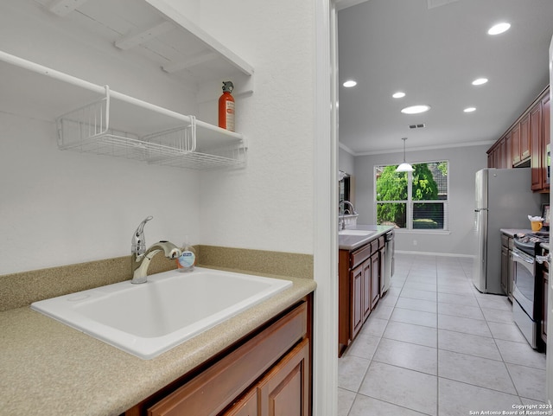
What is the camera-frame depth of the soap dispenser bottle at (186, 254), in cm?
123.6
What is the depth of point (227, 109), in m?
1.318
